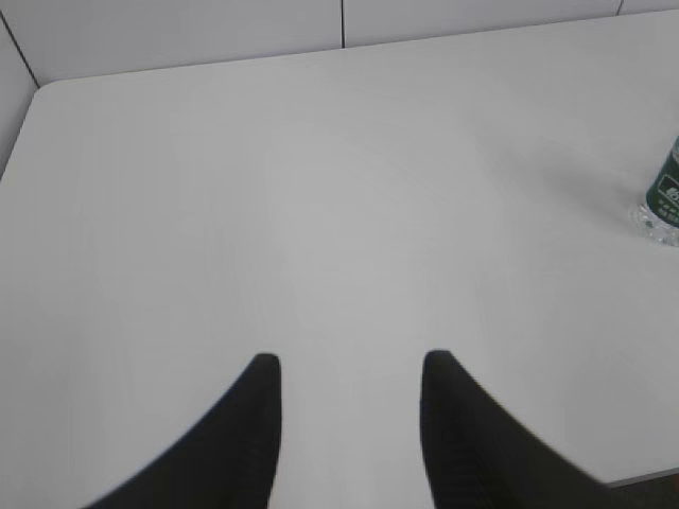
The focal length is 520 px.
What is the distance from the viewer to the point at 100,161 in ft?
1.857

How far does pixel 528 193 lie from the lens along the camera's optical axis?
1.640ft

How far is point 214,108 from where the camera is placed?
2.037ft

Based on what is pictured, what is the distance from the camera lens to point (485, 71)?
2.114 ft

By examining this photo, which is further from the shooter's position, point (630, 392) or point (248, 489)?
point (630, 392)

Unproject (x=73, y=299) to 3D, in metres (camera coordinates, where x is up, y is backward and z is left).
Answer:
(-0.053, -0.446, 0.225)

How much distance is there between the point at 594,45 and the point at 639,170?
23.9 cm

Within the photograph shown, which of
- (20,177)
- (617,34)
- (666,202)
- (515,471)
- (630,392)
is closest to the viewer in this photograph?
(515,471)

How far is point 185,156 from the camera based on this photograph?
56.6 centimetres

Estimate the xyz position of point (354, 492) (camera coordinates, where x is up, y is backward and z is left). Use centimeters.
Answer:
(-16.1, -33.2, -1.0)

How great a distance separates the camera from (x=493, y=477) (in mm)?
73

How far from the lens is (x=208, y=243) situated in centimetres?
47.9

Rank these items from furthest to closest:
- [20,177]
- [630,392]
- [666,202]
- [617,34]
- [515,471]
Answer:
[617,34], [20,177], [666,202], [630,392], [515,471]

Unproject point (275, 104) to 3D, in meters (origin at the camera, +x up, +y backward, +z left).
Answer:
(0.158, -0.621, 0.076)

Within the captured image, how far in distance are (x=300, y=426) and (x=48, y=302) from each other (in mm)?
246

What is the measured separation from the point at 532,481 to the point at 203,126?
0.580 m

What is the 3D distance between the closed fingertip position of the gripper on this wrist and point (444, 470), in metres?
0.028

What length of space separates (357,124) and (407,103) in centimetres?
7.0

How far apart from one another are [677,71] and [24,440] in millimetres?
750

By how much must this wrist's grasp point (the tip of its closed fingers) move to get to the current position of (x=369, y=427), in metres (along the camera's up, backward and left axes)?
(-0.095, -0.238, -0.018)

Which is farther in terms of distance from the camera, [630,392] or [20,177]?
[20,177]

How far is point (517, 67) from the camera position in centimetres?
64.6

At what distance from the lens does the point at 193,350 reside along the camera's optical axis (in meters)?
0.406

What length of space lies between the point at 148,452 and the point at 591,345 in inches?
12.79

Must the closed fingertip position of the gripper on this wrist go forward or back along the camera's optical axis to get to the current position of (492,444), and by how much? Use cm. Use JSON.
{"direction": "back", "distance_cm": 3.9}

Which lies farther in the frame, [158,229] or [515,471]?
[158,229]

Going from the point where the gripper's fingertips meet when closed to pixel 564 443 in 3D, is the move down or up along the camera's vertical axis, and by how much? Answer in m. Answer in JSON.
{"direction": "down", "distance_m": 0.100}
